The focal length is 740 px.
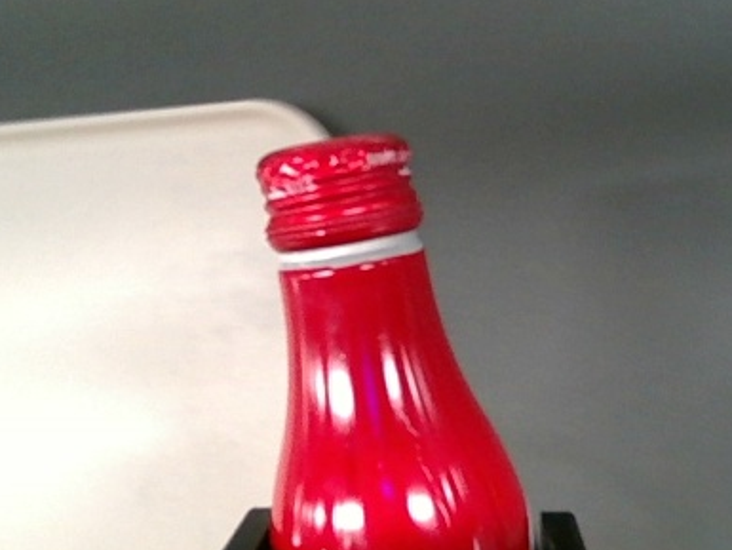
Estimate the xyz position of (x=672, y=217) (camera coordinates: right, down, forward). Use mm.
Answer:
(121, -23, 279)

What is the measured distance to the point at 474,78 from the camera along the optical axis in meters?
0.286

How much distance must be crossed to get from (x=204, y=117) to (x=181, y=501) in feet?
0.513

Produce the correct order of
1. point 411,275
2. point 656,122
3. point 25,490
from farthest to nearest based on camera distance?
point 25,490 → point 656,122 → point 411,275

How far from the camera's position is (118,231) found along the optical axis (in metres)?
0.310

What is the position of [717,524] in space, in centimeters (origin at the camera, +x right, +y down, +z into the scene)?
(14.5, 10.3, 28.5)

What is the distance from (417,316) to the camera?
0.129 metres

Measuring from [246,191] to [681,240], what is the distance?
17.4cm

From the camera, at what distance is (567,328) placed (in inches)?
11.43

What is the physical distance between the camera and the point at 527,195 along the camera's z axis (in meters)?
0.288

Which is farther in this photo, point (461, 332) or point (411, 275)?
point (461, 332)

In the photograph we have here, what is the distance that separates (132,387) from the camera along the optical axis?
0.315 m

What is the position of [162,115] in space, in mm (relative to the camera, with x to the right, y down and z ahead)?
(-79, -62, 298)

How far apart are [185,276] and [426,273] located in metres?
0.192

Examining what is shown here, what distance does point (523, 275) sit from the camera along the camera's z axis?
291 millimetres

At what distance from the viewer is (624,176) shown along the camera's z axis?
0.281 m

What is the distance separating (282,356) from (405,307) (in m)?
0.177

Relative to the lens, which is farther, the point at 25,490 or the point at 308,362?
the point at 25,490

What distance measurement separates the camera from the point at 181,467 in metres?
0.308

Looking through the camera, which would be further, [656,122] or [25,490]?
[25,490]

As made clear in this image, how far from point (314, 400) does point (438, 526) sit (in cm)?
3.0

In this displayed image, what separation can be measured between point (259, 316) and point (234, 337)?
0.53 inches

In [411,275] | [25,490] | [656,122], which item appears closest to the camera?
[411,275]
